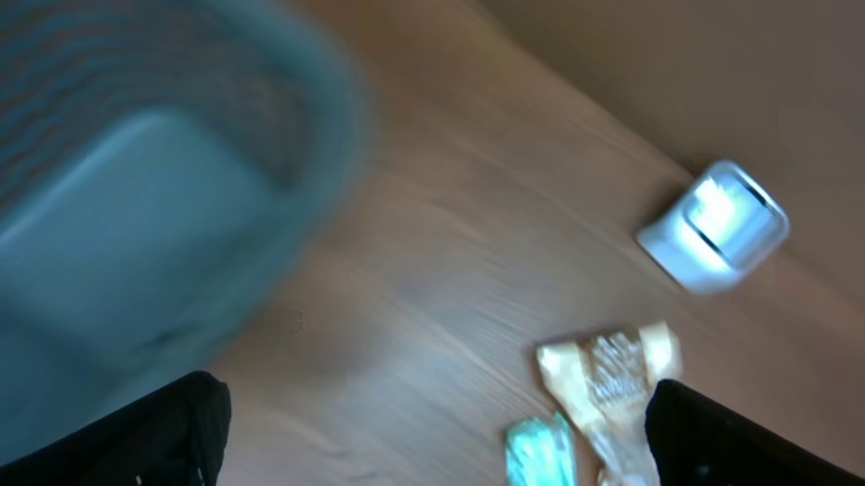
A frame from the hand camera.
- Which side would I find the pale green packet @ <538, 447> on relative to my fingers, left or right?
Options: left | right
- right
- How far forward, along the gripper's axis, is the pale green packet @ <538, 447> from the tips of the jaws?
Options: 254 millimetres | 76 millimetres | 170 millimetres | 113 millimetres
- 254 millimetres
